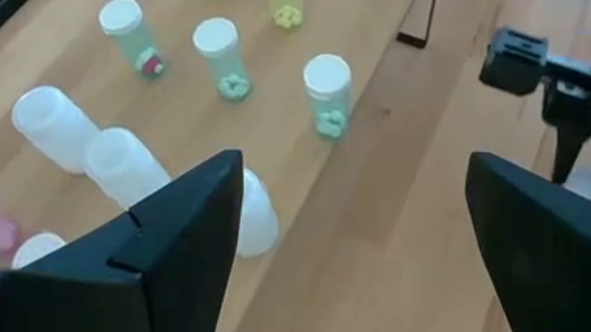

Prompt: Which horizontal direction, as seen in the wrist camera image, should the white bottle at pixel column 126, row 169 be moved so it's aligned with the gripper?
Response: right

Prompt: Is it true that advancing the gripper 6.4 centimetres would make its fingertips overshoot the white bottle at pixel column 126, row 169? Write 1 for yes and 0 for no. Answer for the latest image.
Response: 0

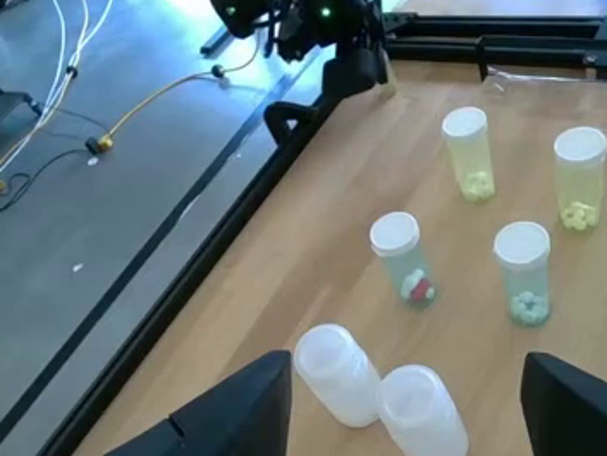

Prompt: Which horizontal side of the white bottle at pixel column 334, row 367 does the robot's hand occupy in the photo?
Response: right

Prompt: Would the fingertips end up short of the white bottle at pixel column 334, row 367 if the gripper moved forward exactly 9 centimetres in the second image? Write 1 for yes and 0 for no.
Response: 1

